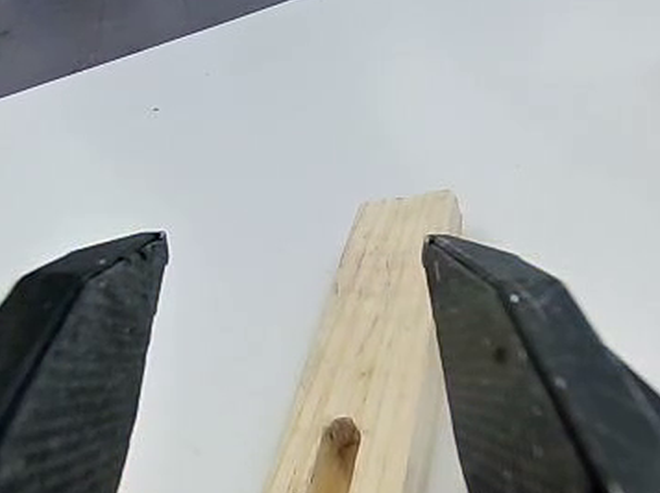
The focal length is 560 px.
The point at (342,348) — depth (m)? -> About 0.170 m
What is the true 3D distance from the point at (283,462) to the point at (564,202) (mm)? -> About 143 mm
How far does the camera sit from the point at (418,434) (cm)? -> About 15.1 cm
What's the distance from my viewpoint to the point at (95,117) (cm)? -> About 36.5 cm
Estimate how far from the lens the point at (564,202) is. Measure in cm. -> About 21.7 cm
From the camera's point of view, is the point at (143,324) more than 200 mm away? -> No
